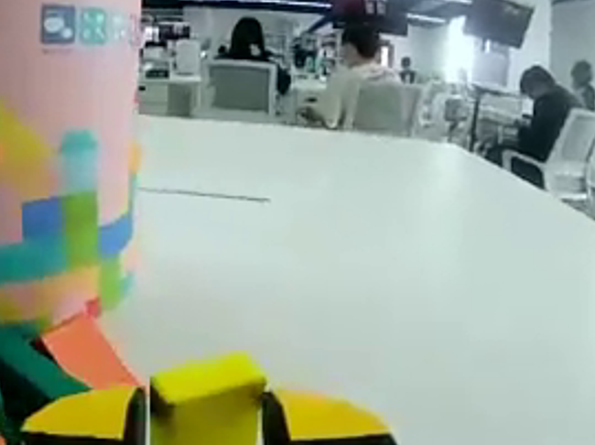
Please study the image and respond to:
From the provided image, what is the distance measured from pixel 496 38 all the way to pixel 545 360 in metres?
3.326

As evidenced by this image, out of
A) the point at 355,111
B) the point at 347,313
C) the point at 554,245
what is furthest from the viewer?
the point at 355,111

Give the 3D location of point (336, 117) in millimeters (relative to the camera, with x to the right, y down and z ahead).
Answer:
(224, -567, 2509)

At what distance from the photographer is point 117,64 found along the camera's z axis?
209 mm

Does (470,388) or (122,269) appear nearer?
(470,388)

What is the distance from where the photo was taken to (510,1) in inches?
110.18

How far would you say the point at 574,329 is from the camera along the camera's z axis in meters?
0.276

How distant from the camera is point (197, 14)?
17.541 ft

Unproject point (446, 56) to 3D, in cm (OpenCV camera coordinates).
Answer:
(211.4, -216.5, 581.2)

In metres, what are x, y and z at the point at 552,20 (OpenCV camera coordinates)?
(3.832, -2.677, 5.481)

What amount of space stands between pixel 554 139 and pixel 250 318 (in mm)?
2541

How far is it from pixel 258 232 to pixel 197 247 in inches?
2.58

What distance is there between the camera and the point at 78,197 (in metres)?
0.204

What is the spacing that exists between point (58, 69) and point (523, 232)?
46.9 cm

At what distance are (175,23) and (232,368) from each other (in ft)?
19.538

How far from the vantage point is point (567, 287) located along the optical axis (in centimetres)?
34.1

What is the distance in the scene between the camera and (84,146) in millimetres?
199

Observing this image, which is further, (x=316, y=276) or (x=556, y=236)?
(x=556, y=236)

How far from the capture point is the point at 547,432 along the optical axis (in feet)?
0.598

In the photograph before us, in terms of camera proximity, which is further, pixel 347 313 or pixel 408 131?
pixel 408 131

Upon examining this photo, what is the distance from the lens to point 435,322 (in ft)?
0.918

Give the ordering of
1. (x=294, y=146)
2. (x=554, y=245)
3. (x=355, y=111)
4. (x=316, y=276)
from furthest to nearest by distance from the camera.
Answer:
(x=355, y=111)
(x=294, y=146)
(x=554, y=245)
(x=316, y=276)
